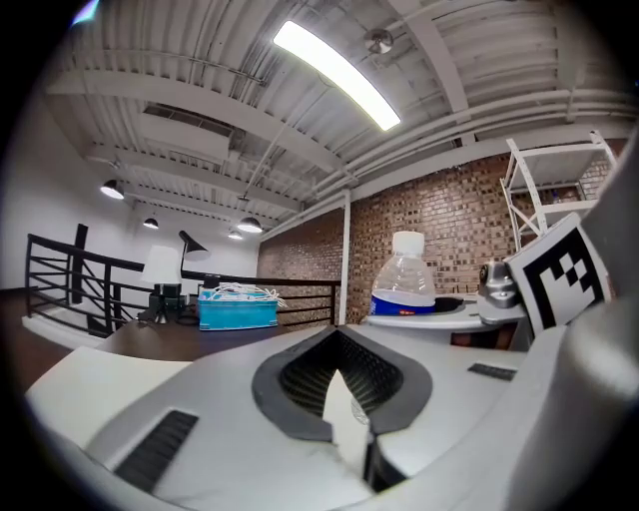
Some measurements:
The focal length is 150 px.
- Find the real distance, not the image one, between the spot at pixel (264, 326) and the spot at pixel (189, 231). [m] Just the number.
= 5.0
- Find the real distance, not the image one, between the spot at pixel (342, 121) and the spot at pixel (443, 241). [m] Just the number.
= 1.9
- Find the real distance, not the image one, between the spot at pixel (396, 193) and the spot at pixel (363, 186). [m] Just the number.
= 0.6
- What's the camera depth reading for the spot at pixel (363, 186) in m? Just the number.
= 2.4
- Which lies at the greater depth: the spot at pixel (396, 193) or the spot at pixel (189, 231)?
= spot at pixel (189, 231)
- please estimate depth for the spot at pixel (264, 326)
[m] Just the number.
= 0.7
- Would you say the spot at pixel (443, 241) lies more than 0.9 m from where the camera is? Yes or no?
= Yes.
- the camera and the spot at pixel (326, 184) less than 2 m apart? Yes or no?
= No.
